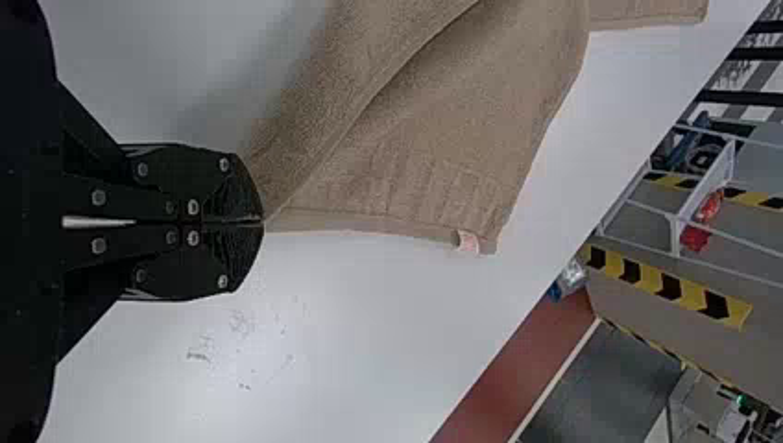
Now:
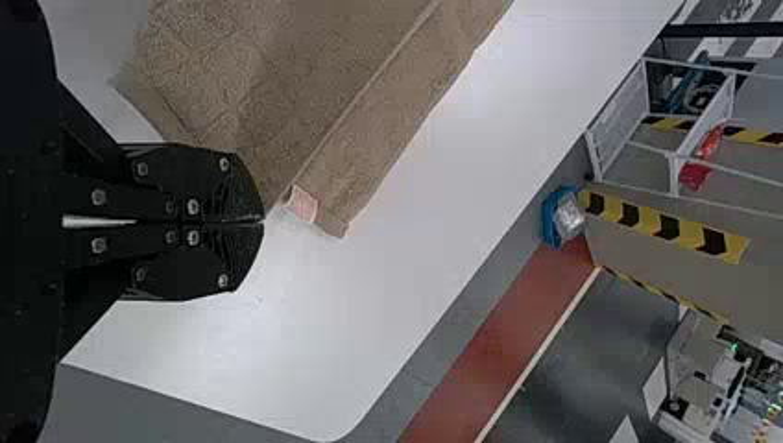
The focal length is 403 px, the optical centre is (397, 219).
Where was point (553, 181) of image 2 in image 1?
hidden
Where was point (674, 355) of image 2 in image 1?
[677, 407]
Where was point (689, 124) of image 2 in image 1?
[690, 183]
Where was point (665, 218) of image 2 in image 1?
[667, 277]
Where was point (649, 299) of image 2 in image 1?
[649, 352]
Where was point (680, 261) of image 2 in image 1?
[682, 321]
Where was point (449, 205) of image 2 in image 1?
[450, 330]
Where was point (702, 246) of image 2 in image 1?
[704, 309]
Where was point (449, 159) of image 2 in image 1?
[451, 289]
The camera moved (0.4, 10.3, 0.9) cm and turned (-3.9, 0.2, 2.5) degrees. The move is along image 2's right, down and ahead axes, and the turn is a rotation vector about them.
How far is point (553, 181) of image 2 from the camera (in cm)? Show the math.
In image 1: hidden, so can't triangulate
Depth ~ 212.4 cm
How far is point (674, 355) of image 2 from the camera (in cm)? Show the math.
In image 1: (677, 407)
Lens distortion: small
Corrected for the turn = (677, 407) rotated by (3.9, -0.2, -2.5) degrees = (674, 362)
Parallax in y = 362 - 355 = 7 px, too small to triangulate
Depth ~ 576.3 cm
